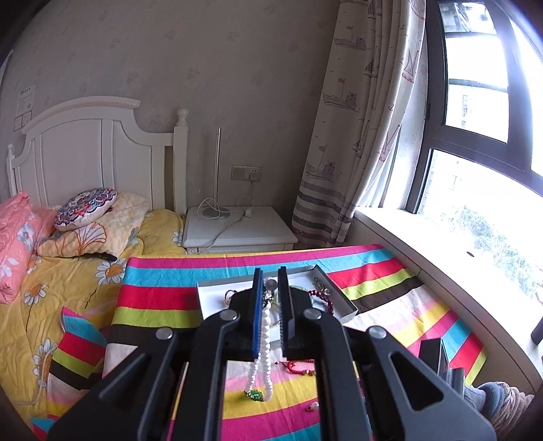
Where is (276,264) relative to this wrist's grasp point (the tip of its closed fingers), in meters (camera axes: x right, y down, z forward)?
(0.015, 0.073, 0.415)

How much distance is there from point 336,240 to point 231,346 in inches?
34.63

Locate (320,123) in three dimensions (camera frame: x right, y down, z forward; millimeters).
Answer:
(250, -499, 944)

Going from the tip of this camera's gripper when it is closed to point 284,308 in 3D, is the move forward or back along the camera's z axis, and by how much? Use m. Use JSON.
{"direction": "back", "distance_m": 0.047}

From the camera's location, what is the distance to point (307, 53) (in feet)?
3.118

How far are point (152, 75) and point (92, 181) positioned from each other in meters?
0.688

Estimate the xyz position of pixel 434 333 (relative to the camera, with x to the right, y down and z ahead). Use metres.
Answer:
(0.392, 0.265, 0.331)

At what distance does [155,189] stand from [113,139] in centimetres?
39.8

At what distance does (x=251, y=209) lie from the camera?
114.4cm

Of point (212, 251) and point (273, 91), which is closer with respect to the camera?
point (212, 251)

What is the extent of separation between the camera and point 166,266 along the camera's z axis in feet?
1.520

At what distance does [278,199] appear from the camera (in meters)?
1.339

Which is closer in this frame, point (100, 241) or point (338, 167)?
point (100, 241)

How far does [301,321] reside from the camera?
2.98 inches

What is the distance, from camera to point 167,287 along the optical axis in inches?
15.92

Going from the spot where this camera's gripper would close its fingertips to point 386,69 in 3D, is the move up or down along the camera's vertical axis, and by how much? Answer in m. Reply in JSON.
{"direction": "up", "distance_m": 0.634}

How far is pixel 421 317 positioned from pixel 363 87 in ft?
3.030

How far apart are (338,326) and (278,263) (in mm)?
485

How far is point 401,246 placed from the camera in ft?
2.040

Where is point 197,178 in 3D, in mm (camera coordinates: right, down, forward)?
(-416, -252, 1122)

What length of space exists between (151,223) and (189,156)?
42.1cm

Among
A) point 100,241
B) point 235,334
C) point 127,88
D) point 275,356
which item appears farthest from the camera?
point 127,88

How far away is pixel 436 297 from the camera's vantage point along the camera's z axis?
449 mm

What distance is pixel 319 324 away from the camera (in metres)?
0.069

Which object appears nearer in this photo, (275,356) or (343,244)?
(275,356)

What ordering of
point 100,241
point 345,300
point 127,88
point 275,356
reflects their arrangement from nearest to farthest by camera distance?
point 275,356 → point 345,300 → point 100,241 → point 127,88

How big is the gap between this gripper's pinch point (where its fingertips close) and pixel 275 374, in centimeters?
24.6
